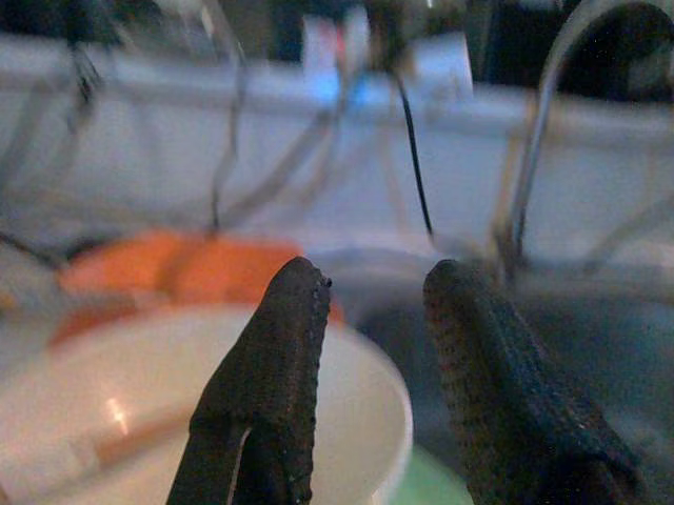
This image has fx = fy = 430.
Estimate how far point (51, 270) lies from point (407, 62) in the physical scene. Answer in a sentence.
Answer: The vector from point (407, 62) to point (51, 270) has a length of 0.465 m.
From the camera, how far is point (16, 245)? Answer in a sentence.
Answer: In camera coordinates, point (16, 245) has a depth of 0.497 m.
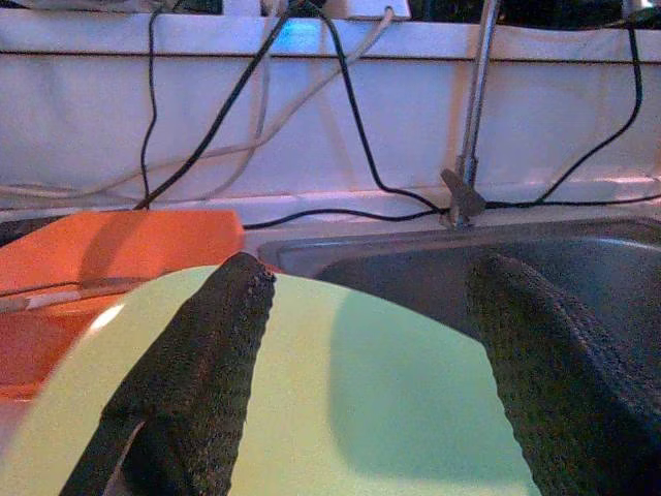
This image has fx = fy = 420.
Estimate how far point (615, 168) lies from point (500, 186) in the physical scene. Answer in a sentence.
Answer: The vector from point (500, 186) to point (615, 168) has a length of 0.195 m.
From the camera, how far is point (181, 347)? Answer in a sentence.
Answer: In camera coordinates, point (181, 347) has a depth of 0.067 m.
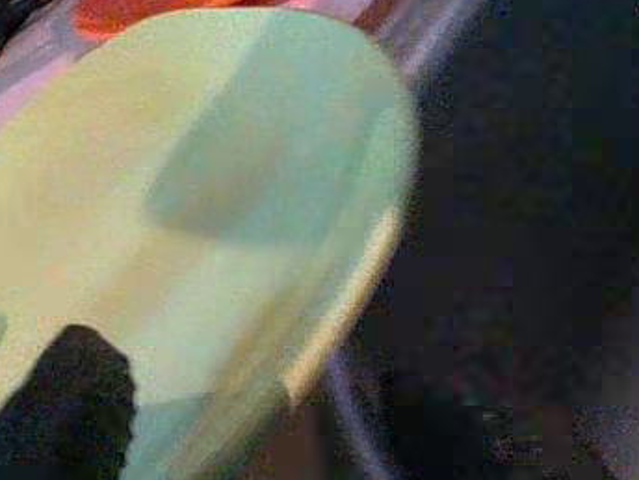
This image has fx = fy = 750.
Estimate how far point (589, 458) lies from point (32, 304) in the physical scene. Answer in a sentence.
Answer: The vector from point (32, 304) to point (589, 458) has a length of 0.157 m.
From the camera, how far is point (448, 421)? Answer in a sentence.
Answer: In camera coordinates, point (448, 421) has a depth of 0.082 m.
